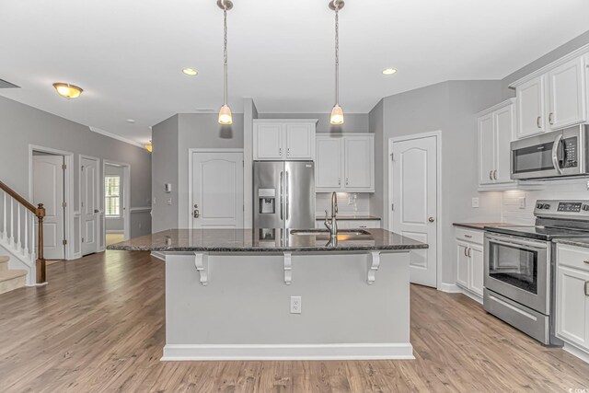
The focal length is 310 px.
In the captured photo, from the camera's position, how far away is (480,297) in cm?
336

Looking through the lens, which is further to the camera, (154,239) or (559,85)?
(559,85)

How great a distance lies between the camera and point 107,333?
2.72 m

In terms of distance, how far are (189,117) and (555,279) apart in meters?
5.26

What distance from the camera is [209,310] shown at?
232 centimetres

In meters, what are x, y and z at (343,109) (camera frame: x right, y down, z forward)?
(0.81, -1.43, 5.04)

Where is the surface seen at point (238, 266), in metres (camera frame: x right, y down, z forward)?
(-0.42, 0.53, 2.33)

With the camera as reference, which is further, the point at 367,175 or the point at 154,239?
the point at 367,175

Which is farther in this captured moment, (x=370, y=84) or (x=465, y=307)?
(x=370, y=84)

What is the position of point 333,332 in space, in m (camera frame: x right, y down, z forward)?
(0.30, 1.03, 2.32)

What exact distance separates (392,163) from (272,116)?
7.10 ft

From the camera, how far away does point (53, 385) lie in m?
1.99

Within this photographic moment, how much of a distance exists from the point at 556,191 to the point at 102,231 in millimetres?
7766

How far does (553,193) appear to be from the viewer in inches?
120

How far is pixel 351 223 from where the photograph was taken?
15.3 ft

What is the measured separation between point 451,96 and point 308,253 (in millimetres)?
2982

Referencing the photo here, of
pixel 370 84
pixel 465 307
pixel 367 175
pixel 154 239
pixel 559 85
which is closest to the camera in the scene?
pixel 154 239

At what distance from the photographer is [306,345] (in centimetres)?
232

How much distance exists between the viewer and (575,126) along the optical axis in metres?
2.53

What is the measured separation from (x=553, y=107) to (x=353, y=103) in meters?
2.54

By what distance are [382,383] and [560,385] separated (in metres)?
1.14

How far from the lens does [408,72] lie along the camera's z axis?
142 inches

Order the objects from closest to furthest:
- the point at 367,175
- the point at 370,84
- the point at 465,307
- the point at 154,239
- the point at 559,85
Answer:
the point at 154,239 < the point at 559,85 < the point at 465,307 < the point at 370,84 < the point at 367,175
